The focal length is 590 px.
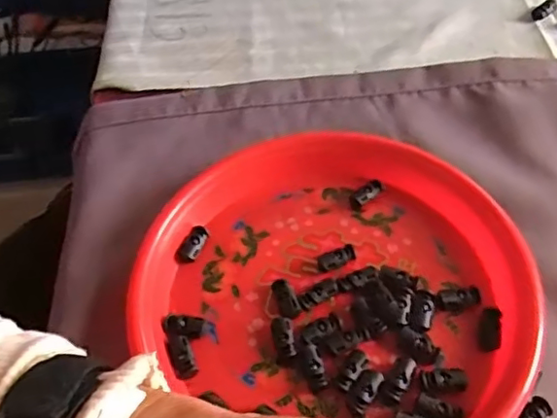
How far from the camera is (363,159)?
448 millimetres

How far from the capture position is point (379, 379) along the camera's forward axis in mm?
359

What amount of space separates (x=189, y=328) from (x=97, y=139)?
0.208 m

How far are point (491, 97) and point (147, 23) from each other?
0.344 metres

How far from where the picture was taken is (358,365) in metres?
0.363

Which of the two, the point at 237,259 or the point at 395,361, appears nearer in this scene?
the point at 395,361

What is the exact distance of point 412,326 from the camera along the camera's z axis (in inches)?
14.93

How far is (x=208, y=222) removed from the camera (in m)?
0.444

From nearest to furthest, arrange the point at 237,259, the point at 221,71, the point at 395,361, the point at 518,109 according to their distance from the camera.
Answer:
the point at 395,361 < the point at 237,259 < the point at 518,109 < the point at 221,71

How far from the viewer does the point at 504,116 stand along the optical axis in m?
0.490

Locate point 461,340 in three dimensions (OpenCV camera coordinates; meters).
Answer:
(0.119, 0.085, 0.383)

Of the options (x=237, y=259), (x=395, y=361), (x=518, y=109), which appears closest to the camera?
(x=395, y=361)

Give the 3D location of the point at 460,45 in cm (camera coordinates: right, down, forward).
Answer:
(17.0, -15.3, 55.1)

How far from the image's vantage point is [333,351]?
374mm

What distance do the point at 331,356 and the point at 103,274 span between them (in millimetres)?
169

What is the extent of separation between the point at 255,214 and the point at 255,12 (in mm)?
260

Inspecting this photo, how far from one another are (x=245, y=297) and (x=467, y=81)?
27.8 cm

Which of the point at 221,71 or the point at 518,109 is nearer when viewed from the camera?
the point at 518,109

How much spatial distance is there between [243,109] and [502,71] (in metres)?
0.226

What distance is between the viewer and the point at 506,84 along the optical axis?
506 millimetres

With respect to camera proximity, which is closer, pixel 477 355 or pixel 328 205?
pixel 477 355

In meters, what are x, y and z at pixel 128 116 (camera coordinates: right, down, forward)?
(-0.131, -0.081, 0.517)

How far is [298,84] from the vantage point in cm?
52.9
